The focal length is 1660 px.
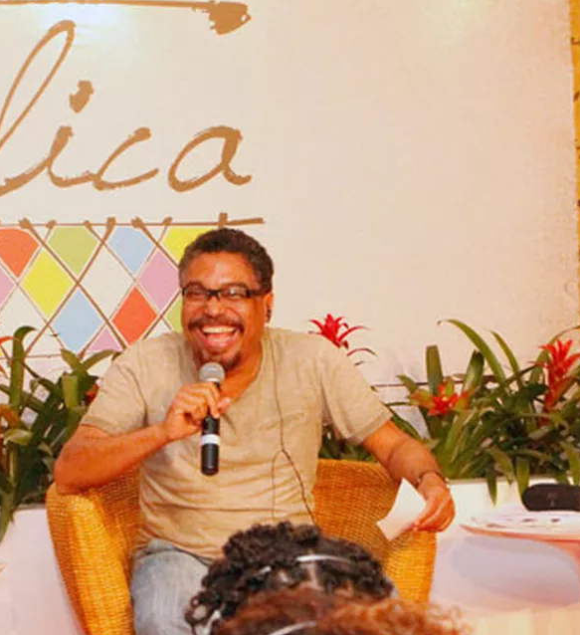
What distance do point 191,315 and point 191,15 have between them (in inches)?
68.6

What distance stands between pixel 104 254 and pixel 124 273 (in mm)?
83

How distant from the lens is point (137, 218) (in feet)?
16.9

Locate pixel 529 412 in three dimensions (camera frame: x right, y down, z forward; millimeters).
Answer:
(666, 263, 4583)

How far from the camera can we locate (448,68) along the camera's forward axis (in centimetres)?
534

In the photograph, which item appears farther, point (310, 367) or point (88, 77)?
point (88, 77)

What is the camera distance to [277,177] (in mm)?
5236

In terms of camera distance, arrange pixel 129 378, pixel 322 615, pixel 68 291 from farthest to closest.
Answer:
pixel 68 291 → pixel 129 378 → pixel 322 615

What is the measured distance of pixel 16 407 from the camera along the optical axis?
4524 millimetres

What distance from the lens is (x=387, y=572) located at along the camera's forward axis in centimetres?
360

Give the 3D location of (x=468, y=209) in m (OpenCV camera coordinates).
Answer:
(0.57, -0.35, 5.32)

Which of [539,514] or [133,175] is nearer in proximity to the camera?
[539,514]

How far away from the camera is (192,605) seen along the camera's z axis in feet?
7.43

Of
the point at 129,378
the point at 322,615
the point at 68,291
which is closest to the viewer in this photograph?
the point at 322,615

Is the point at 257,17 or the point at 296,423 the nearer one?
the point at 296,423

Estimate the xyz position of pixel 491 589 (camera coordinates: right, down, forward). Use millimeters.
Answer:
(534, 719, 4348)

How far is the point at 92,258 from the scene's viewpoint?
512cm

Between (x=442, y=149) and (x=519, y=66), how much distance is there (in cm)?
39

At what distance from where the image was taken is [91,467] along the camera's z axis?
3571 mm

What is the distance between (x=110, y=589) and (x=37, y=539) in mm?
556

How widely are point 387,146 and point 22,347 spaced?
54.4 inches

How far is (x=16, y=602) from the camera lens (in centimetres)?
409

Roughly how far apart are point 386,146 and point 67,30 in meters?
1.05
